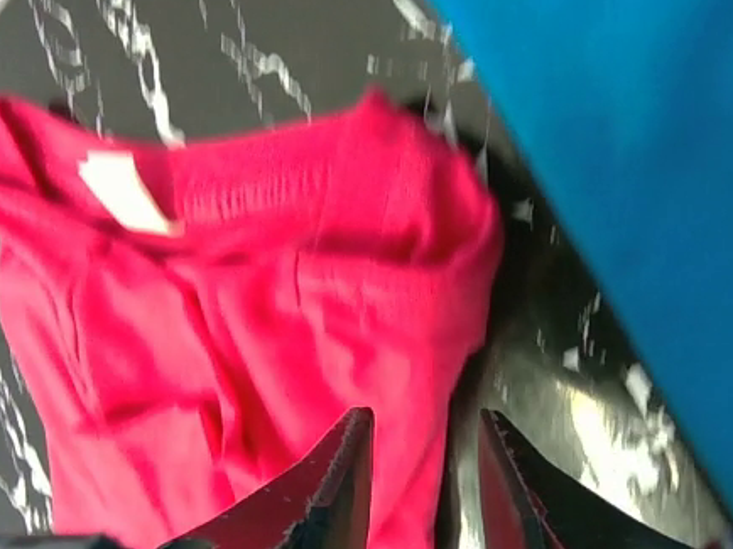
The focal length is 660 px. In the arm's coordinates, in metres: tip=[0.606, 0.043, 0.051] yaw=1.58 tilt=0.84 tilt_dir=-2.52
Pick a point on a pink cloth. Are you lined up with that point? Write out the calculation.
Pink cloth: pixel (316, 286)
Where the gripper would land if it went straight down: (495, 387)
Gap right in the image ≈ -0.037 m
Gap up in the image ≈ 0.028 m
Image right, in the arm's axes = (cos(yaw), sin(yaw)) = (cos(1.58), sin(1.58)) = (-0.009, 1.000)
Image up, in the arm's axes = (-sin(yaw), cos(yaw)) = (-1.000, -0.009)
Move = gap right · image right + gap up · image up = -0.037 · (-0.009, 1.000) + 0.028 · (-1.000, -0.009) = (-0.028, -0.037) m
Target = tip + move = (0.606, 0.043) + (-0.028, -0.037) = (0.578, 0.006) m
Length of the move = √((-0.028)² + (-0.037)²) = 0.046 m
Lined up (within 0.02 m)? 0.046 ≥ 0.02, so no
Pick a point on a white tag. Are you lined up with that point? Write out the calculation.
White tag: pixel (110, 173)
Where the gripper would land if it went straight down: (495, 387)
Gap right in the image ≈ -0.132 m
Gap up in the image ≈ 0.059 m
Image right, in the arm's axes = (cos(yaw), sin(yaw)) = (cos(1.58), sin(1.58)) = (-0.009, 1.000)
Image up, in the arm's axes = (-sin(yaw), cos(yaw)) = (-1.000, -0.009)
Move = gap right · image right + gap up · image up = -0.132 · (-0.009, 1.000) + 0.059 · (-1.000, -0.009) = (-0.058, -0.133) m
Target = tip + move = (0.606, 0.043) + (-0.058, -0.133) = (0.548, -0.090) m
Length of the move = √((-0.058)² + (-0.133)²) = 0.145 m
Lined up (within 0.02 m)? 0.145 ≥ 0.02, so no
